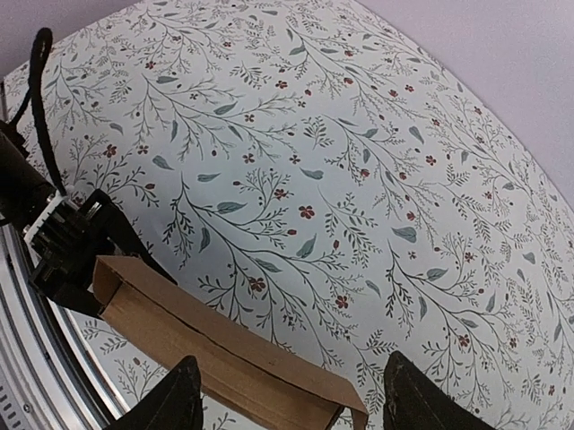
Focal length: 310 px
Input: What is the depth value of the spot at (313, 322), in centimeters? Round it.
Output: About 29 cm
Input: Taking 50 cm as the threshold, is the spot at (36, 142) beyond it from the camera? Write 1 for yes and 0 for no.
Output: 0
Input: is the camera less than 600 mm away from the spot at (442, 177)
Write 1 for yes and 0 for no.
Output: 1
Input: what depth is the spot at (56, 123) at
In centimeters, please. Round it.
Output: About 34 cm
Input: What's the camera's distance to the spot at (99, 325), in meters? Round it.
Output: About 0.26 m
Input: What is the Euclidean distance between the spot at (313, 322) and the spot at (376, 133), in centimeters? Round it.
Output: About 26 cm
